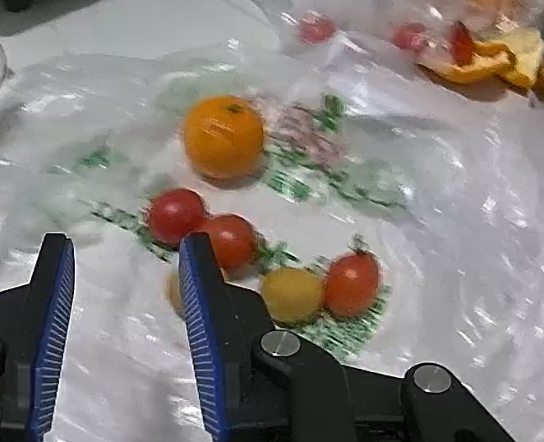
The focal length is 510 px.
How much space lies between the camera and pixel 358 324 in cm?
22.8

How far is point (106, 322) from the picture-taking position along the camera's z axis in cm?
20.8

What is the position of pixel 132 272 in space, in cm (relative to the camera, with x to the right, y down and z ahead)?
(-6.3, 2.5, 22.8)

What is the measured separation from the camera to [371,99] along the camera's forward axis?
0.268 metres

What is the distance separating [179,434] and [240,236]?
8.8cm

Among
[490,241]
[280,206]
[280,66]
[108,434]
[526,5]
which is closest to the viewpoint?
[108,434]

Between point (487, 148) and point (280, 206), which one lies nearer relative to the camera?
point (487, 148)

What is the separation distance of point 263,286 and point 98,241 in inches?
3.30

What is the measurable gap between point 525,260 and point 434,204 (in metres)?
0.066

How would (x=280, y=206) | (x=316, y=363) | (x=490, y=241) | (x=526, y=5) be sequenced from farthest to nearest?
(x=526, y=5) > (x=280, y=206) > (x=490, y=241) > (x=316, y=363)

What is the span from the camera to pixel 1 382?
72mm

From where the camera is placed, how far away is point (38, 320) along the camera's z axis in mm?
84

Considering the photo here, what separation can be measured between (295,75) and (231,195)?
3.26 inches

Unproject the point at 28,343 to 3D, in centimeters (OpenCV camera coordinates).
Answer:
(-4.0, 2.3, 7.9)

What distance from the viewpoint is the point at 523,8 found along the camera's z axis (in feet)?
1.278

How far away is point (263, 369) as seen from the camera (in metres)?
0.085

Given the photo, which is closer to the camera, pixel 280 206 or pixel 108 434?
pixel 108 434

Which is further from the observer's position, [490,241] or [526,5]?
[526,5]

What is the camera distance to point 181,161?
0.278 meters

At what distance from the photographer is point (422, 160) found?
0.792 ft

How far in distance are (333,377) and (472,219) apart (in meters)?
0.156

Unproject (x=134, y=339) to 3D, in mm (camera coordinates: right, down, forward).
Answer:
(-55, 52, 206)

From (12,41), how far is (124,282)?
0.808 ft
